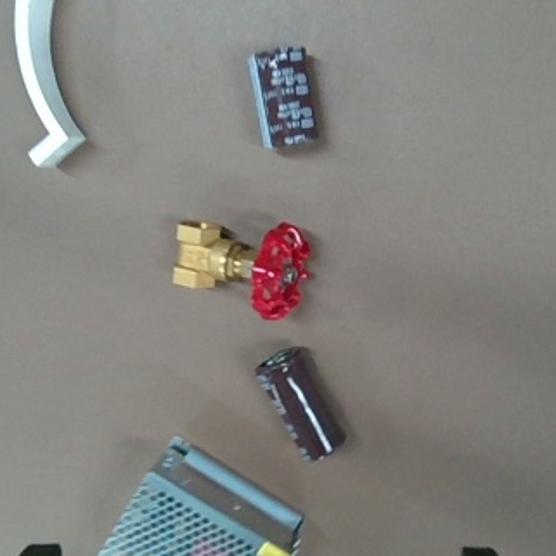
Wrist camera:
Tell me how wide the dark cylindrical capacitor at (288, 374) is.
(A) 1.5 centimeters
(B) 2.6 centimeters
(C) 0.9 centimeters
(B)
What is the real-world size of the red valve at (284, 252) at its longest?
(A) 3.0 centimeters
(B) 5.1 centimeters
(C) 1.8 centimeters
(B)
Let me know the length of the dark cylindrical capacitor at (288, 374).
(A) 13.5 centimeters
(B) 6.6 centimeters
(B)
